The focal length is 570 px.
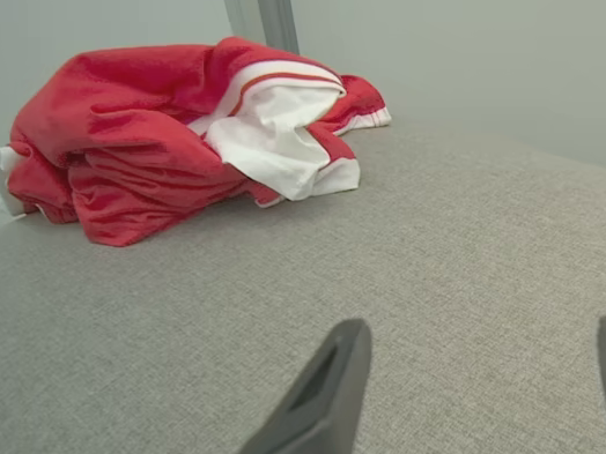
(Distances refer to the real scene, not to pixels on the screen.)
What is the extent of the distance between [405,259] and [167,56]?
0.205 meters

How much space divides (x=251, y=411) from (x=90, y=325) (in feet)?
0.418

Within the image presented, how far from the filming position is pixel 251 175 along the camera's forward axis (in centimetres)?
38.0

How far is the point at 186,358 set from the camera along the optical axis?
30.6 centimetres

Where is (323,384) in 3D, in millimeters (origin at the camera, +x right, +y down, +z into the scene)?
(3, 25, 92)

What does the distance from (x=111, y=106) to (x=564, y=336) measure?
0.975ft

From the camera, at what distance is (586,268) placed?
0.296 meters

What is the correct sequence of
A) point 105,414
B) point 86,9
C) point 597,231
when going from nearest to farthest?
1. point 105,414
2. point 597,231
3. point 86,9

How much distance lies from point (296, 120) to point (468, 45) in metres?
0.531

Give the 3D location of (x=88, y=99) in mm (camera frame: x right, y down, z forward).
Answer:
(-123, -74, 395)

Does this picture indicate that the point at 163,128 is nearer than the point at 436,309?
No

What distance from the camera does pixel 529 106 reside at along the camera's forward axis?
77.3 centimetres

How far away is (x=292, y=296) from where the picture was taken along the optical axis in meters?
0.329

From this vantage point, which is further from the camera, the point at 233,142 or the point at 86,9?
the point at 86,9

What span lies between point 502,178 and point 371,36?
60.9 centimetres

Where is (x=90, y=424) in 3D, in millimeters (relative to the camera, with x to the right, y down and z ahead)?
(-96, 92, 288)

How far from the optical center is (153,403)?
288 millimetres

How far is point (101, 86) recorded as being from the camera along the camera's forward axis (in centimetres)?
40.6

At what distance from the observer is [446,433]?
225mm

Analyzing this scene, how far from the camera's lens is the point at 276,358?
0.289 m

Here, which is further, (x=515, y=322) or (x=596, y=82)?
(x=596, y=82)

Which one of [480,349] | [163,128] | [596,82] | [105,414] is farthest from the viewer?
[596,82]

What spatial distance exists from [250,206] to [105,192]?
0.089m
